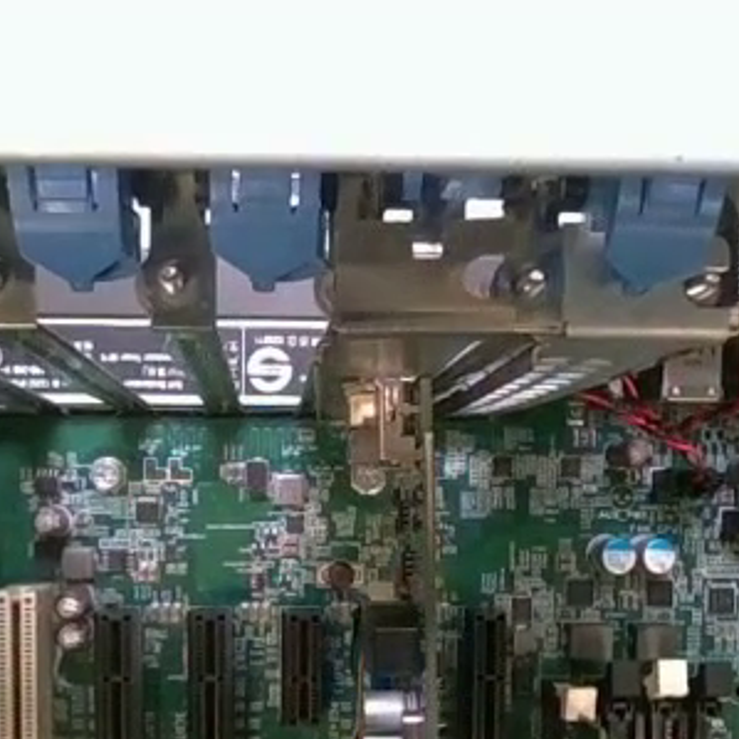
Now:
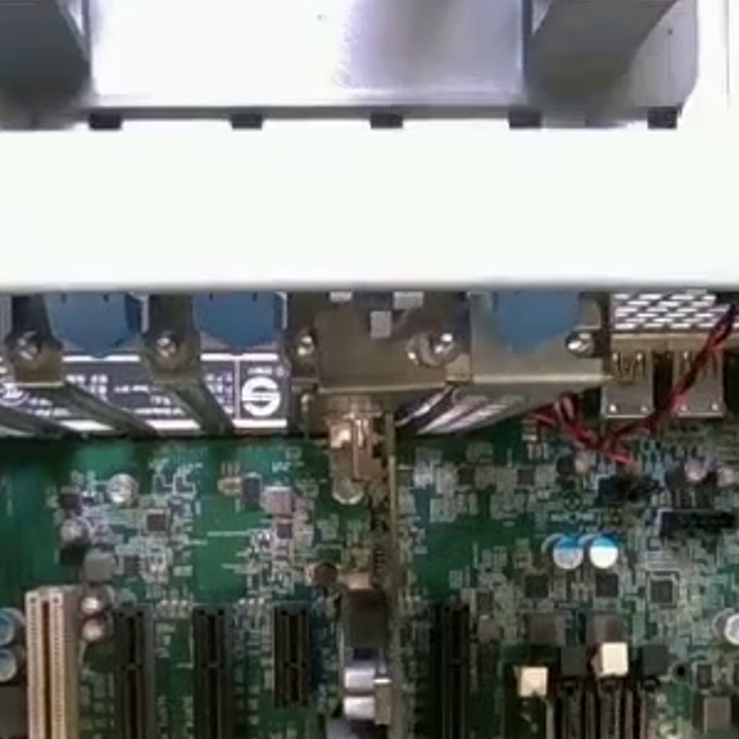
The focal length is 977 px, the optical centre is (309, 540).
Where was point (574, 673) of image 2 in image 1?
[626, 693]
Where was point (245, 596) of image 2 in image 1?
[249, 599]
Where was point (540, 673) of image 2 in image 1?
[588, 694]
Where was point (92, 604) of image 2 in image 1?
[71, 605]
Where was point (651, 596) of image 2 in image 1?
[708, 606]
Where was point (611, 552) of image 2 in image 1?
[668, 555]
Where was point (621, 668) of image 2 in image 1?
[680, 688]
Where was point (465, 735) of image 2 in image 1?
out of view
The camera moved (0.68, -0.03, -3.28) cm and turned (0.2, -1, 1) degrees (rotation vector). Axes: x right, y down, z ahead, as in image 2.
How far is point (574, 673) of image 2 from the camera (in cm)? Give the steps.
Match in image 1: (626, 693)
Lens distortion: small
With the camera's turn undone = (626, 693) rotated by (-0.2, 1, -1) degrees = (648, 692)
Parallax in x = 648 - 574 = 74 px
Pixels from centre = 648 - 309 = 339 px
Depth = (focal length · move right - pixels from centre · move ahead) / parallax = (977 · 0.68 - 339 · (-3.28)) / 74 = (664.36 - (-1111.92)) / 74 = 1776.28 / 74 = 24.0 cm
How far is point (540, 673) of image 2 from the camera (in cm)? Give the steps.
Match in image 1: (588, 694)
Lens distortion: small
With the camera's turn undone = (588, 694) rotated by (-0.2, 1, -1) degrees = (609, 693)
Parallax in x = 609 - 540 = 69 px
Pixels from centre = 609 - 309 = 300 px
Depth = (focal length · move right - pixels from centre · move ahead) / parallax = (977 · 0.68 - 300 · (-3.28)) / 69 = (664.36 - (-984)) / 69 = 1648.36 / 69 = 23.9 cm
